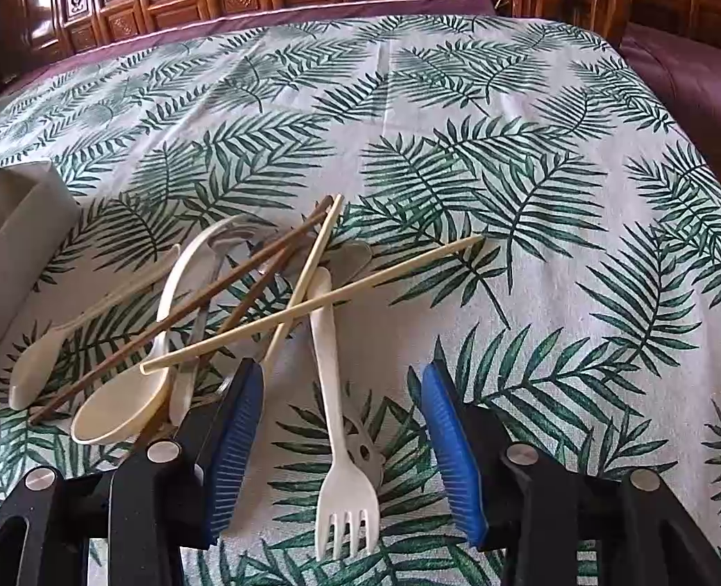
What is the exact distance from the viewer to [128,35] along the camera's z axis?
45.84 inches

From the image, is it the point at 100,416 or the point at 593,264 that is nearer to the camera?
the point at 100,416

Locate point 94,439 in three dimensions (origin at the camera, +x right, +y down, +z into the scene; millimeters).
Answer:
(-115, 66, 154)

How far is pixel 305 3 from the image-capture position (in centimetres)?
104.9

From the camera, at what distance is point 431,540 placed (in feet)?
0.485

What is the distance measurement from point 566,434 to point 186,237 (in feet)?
0.831

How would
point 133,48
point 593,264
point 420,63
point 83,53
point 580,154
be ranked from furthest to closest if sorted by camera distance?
1. point 83,53
2. point 133,48
3. point 420,63
4. point 580,154
5. point 593,264

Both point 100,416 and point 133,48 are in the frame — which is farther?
point 133,48

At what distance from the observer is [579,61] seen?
410 millimetres

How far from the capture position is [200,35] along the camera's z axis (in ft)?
3.175

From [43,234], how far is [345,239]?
234 mm

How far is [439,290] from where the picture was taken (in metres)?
0.225

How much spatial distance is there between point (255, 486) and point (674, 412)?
201 mm

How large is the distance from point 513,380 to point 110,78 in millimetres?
694

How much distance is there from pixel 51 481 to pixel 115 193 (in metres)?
0.319

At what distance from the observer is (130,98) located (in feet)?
1.499

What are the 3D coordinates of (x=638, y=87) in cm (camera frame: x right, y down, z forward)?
(31.9, -22.5, 36.8)

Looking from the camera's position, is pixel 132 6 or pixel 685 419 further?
pixel 132 6

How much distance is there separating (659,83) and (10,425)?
0.957m

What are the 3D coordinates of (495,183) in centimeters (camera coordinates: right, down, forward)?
(9.3, -7.3, 27.5)

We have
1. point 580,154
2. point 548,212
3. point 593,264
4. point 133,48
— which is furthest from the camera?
point 133,48

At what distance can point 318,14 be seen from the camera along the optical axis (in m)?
0.933

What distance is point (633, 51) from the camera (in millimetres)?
617
